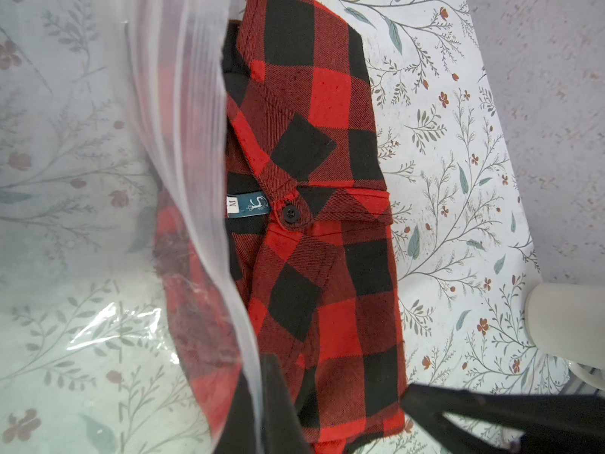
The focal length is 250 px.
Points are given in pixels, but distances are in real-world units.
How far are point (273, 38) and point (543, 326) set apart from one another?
1.406ft

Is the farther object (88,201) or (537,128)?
(537,128)

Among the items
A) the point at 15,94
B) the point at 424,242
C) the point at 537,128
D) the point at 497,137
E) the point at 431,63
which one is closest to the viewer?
the point at 15,94

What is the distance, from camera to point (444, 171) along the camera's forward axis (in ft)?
1.052

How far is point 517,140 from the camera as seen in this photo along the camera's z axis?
0.439m

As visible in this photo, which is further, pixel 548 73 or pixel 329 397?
pixel 548 73

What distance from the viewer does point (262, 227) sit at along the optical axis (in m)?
0.174

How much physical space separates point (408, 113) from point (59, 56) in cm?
31.0

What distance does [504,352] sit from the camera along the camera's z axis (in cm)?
34.8

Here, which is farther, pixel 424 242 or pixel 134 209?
pixel 424 242

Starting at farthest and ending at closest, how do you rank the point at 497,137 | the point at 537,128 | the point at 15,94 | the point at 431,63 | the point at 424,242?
the point at 537,128 → the point at 497,137 → the point at 431,63 → the point at 424,242 → the point at 15,94

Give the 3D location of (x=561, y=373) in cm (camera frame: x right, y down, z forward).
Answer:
(35.1, 19.0, 40.9)

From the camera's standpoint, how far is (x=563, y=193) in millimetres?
424

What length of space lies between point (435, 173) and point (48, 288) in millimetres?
360

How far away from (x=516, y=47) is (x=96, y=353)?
587mm

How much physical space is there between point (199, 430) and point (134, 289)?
0.323 feet

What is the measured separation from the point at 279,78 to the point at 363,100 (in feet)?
0.248

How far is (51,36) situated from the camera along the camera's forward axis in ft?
0.441

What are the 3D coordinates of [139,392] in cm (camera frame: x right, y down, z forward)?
(-10.2, 9.7, 14.6)

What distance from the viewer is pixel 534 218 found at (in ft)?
1.477

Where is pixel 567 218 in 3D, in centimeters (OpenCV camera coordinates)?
(37.8, -1.2, 43.0)

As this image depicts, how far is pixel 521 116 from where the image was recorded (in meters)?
0.428

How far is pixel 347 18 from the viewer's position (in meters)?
0.257
